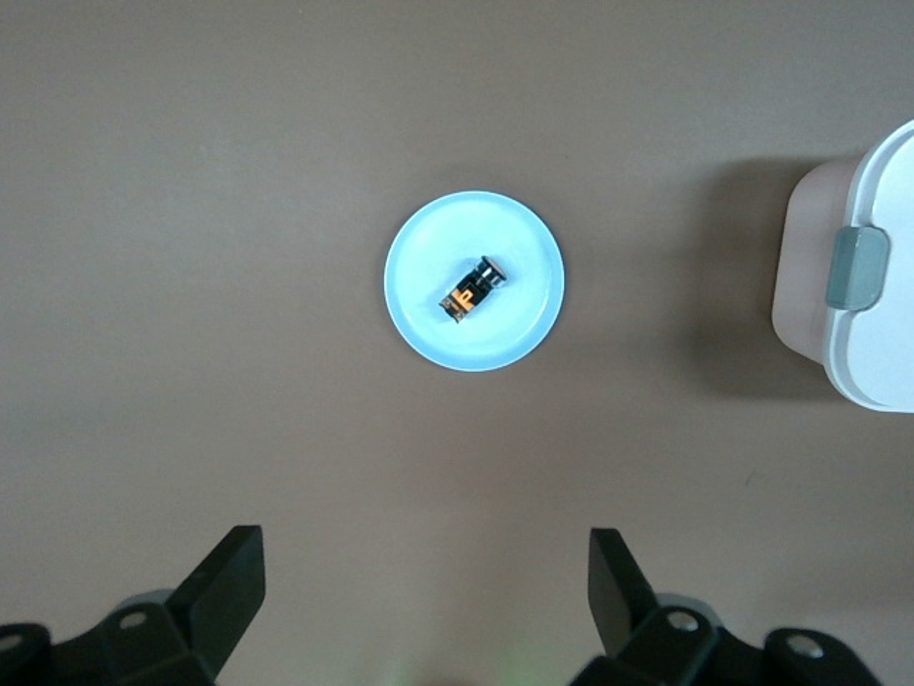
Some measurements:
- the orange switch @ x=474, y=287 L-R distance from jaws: 2.3 cm to the right
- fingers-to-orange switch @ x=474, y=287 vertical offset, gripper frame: 8.8 cm up
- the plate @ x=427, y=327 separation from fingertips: 43.9 cm
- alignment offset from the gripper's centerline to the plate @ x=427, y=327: 2.7 cm to the left, 4.7 cm up
